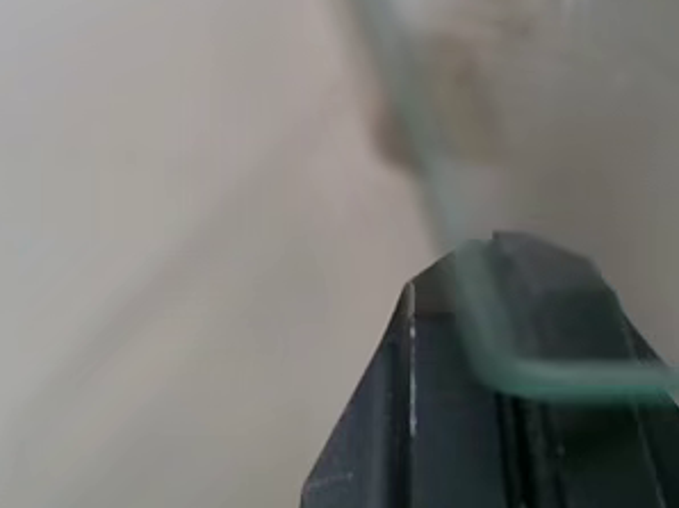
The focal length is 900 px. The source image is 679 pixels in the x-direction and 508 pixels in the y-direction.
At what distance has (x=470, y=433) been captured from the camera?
65 millimetres

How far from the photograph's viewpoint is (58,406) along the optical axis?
0.15 m

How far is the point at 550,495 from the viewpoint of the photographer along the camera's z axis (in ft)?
0.20

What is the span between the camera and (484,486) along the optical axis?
0.202 ft

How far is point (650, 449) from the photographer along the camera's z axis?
0.211ft

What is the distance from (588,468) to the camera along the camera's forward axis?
2.46 inches

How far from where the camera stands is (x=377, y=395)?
7.2 cm

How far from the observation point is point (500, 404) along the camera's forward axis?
2.66 inches

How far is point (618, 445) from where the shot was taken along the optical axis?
2.52 inches
